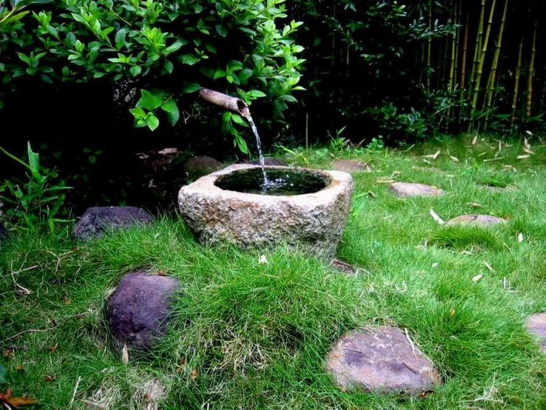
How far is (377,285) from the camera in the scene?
2.28 metres

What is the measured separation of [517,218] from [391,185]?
1.11 metres

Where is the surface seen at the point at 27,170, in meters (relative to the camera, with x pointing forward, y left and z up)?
(3.23, 1.57, 0.22)

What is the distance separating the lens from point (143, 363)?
2.12m

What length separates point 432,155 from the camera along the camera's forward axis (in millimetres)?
5105

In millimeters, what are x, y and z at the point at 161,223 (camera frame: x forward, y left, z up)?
(2742, 605, -103)

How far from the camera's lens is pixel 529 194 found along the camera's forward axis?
3.75 meters

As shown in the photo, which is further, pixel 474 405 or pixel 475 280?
pixel 475 280

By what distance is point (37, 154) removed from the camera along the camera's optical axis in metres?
2.76

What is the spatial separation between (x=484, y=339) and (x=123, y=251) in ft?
5.55

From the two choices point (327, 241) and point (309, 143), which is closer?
point (327, 241)

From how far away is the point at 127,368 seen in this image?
2098mm

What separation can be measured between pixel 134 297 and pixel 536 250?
88.2 inches

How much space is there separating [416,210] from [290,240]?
1626 mm

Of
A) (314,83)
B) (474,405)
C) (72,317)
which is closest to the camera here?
(474,405)

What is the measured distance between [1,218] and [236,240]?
1571mm

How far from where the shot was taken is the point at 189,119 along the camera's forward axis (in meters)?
3.69

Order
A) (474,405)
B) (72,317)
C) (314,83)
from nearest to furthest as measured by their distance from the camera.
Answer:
(474,405), (72,317), (314,83)

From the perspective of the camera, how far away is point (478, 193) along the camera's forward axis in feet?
12.8

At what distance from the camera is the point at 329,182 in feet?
8.53

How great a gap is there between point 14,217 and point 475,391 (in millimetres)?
2659

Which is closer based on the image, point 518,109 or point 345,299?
point 345,299

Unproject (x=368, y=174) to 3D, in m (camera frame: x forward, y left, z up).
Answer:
(4.43, -0.83, 0.27)
